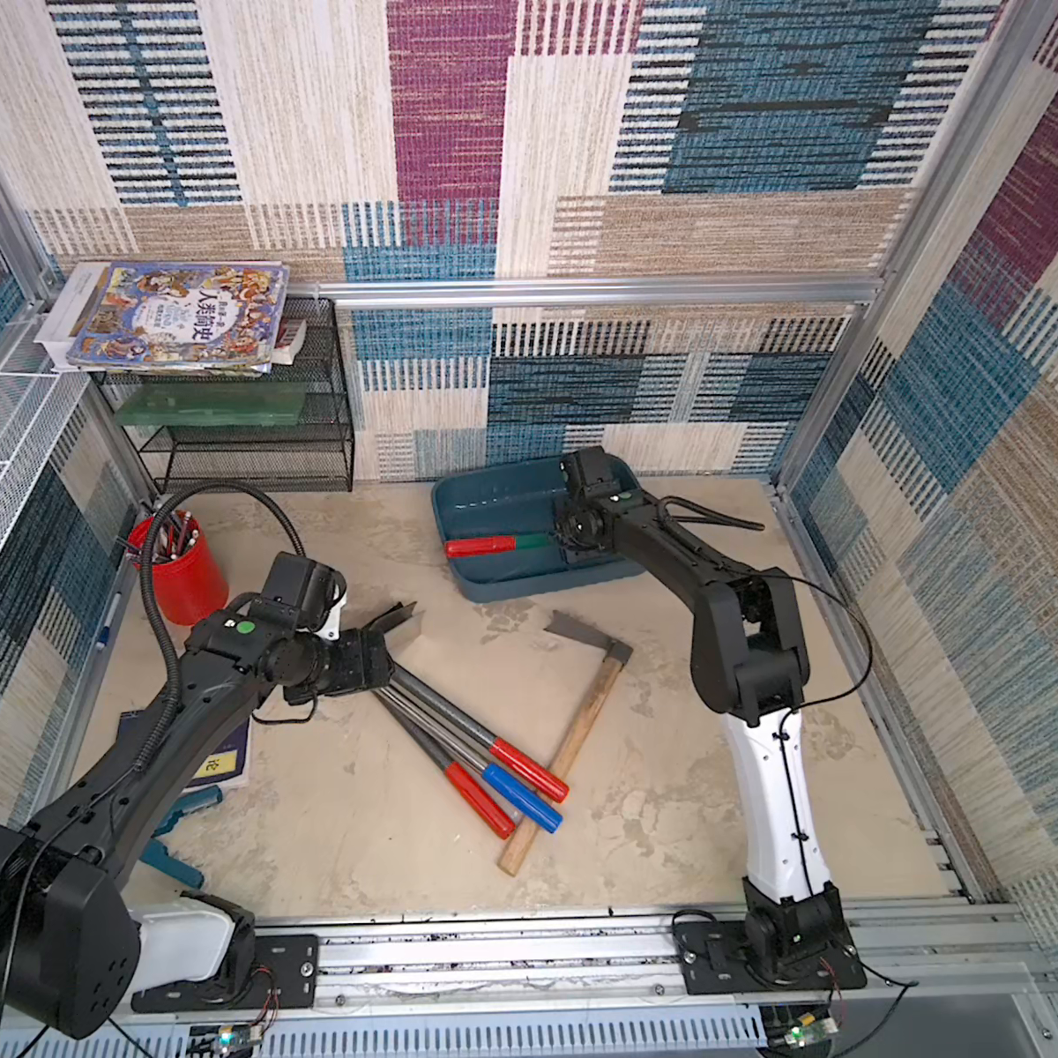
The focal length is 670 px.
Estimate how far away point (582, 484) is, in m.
0.88
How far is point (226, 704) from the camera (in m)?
0.53
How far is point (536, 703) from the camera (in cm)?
96.8
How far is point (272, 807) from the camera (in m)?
0.87
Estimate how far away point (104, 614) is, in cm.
112.0
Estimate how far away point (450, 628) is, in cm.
104.6
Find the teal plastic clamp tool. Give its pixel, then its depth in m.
(156, 853), 0.820 m
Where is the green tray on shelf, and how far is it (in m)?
(149, 403), 1.010 m
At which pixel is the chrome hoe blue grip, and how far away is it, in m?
(522, 797), 0.824 m
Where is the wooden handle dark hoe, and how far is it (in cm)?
(618, 653), 98.5 cm
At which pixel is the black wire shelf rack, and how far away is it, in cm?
(186, 459), 121.1 cm
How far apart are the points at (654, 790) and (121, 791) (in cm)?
67.5
